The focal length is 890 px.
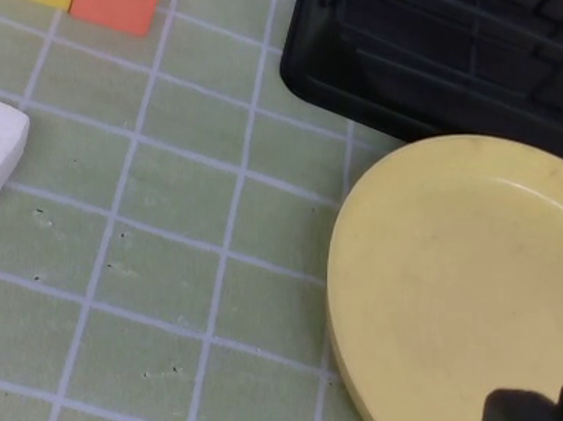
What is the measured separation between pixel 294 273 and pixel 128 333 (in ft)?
0.26

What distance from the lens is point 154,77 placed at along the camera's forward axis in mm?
410

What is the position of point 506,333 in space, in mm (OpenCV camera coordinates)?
(97, 54, 397)

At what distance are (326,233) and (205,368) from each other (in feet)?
0.29

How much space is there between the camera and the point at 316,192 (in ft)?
1.33

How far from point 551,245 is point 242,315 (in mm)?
164

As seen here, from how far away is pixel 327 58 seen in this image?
41.8 cm

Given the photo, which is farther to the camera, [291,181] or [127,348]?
[291,181]

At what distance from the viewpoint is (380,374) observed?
363 millimetres

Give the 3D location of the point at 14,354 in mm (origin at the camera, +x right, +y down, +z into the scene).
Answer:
(-97, 52, 315)

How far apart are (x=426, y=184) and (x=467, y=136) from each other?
1.21 inches

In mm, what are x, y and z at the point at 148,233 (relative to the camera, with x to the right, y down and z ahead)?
(-55, 9, 362)

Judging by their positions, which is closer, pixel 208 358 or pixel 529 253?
pixel 208 358

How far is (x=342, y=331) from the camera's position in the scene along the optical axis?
0.35 metres

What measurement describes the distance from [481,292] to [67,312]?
0.18m

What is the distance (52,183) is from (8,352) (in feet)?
0.25

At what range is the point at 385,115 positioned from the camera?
433 mm

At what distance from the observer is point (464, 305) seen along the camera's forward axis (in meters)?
0.40

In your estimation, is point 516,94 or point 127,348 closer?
point 127,348

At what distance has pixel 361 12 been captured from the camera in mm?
434

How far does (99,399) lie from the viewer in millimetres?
317
